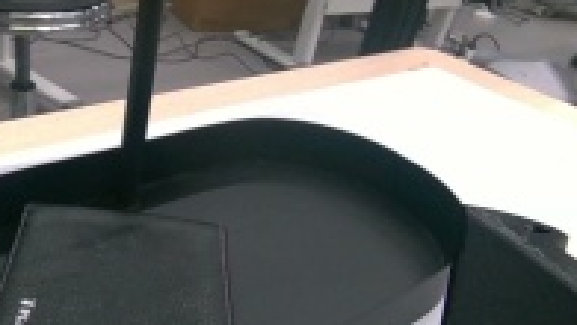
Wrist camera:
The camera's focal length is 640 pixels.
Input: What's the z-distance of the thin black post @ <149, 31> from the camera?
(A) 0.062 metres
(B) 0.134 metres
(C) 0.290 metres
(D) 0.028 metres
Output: (C)
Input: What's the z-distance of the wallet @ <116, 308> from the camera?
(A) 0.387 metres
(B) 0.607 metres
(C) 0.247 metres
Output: (C)
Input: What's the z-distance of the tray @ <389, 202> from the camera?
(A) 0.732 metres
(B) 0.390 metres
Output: (B)
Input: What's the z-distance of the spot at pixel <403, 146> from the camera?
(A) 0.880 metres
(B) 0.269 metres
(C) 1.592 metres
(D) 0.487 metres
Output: (D)
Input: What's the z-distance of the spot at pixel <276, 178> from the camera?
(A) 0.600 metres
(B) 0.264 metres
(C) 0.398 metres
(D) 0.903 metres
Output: (C)
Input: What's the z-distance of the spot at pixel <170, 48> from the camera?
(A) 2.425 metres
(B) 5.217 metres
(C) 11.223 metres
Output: (A)
